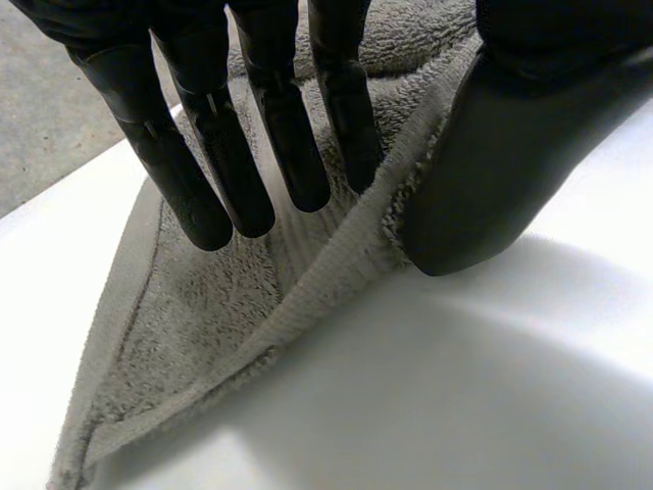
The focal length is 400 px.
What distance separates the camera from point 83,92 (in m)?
0.514

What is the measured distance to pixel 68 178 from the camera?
50.6 centimetres

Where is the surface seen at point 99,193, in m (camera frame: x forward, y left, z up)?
(0.412, 0.236, 0.057)

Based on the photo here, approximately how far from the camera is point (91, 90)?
1.699 ft

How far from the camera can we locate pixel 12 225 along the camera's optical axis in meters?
0.438

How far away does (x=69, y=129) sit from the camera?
51.5cm

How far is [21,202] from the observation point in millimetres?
504

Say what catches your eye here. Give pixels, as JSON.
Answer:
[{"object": "hem", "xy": [347, 256]}]

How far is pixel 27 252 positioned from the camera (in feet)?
1.193

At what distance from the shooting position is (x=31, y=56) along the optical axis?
1.558 feet
